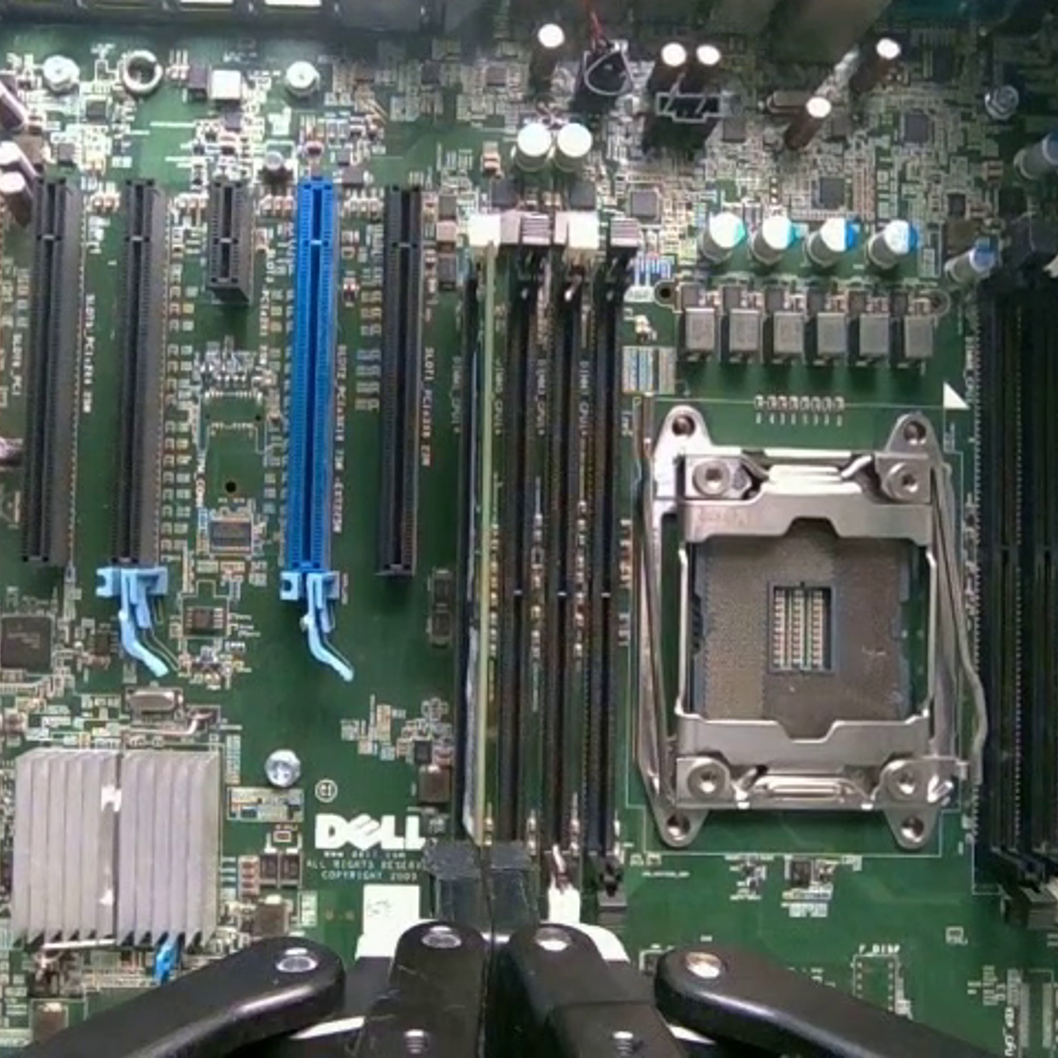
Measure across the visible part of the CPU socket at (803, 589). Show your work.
True size: about 8.4 cm
Endpoints: (801, 809), (805, 449)
Size in the image = sqrt((805 - 801)^2 + (809 - 449)^2) = 360 px
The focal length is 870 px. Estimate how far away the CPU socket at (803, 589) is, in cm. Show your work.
Depth = focal length * true size / size in the image = 870 * 8.4 / 360 = 20.3 cm
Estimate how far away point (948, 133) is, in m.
0.212
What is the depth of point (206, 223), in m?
0.209
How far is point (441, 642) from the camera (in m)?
0.206
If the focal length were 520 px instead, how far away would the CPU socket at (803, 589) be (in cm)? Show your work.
Depth = focal length * true size / size in the image = 520 * 8.4 / 360 = 12.1 cm
